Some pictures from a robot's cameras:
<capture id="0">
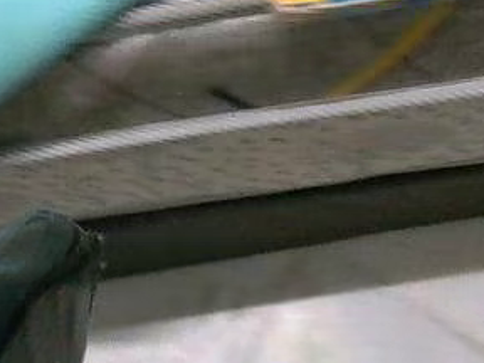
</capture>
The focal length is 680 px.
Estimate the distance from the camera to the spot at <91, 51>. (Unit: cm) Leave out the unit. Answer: 32.1
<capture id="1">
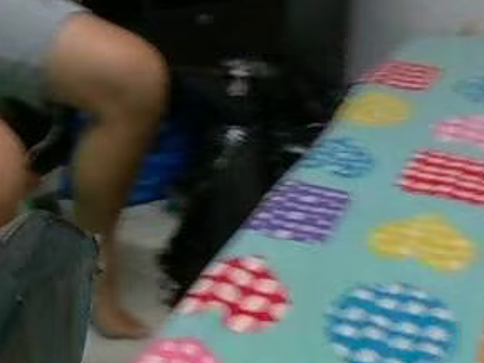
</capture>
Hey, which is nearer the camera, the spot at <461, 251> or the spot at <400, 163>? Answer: spot at <461, 251>
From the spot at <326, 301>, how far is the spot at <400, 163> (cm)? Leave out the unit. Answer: 32.2
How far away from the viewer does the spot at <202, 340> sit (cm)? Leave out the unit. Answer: 64.5
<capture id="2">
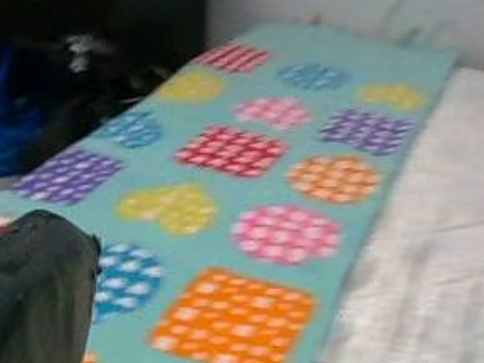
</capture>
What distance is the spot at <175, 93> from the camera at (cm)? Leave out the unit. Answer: 113.8
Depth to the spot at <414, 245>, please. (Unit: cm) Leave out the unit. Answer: 79.6
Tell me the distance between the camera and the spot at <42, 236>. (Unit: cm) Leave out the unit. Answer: 8.9
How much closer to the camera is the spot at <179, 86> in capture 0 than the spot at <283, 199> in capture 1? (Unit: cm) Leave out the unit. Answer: 52.9
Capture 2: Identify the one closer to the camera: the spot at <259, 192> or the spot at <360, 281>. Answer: spot at <360, 281>
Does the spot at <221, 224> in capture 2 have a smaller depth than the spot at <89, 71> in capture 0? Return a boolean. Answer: False
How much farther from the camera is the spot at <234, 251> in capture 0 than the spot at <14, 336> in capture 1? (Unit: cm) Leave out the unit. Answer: 59.5
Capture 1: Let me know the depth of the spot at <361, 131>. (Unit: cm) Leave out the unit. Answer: 103.9
